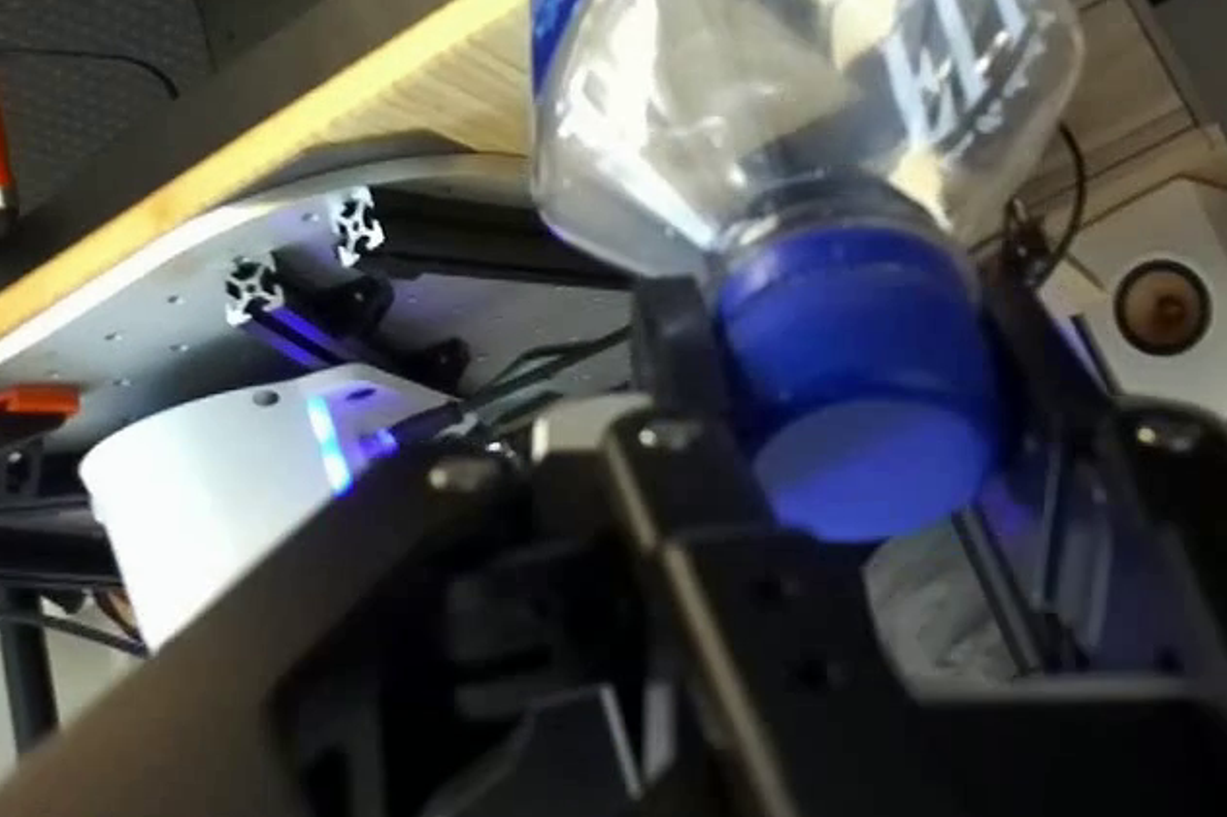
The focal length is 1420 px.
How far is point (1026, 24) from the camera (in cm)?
18.0
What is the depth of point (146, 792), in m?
0.085
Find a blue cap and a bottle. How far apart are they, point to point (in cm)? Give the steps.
Blue cap: pixel (851, 330), depth ~ 15.1 cm
Bottle: pixel (806, 24), depth ~ 17.7 cm
Difference in the image plane ~ 3.7 cm
Depth difference = 17.7 - 15.1 = 2.6 cm
Total distance = sqrt(difference in the image plane**2 + depth difference**2) = sqrt(3.7**2 + 2.6**2) = 4.5 cm
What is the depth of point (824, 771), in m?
0.078
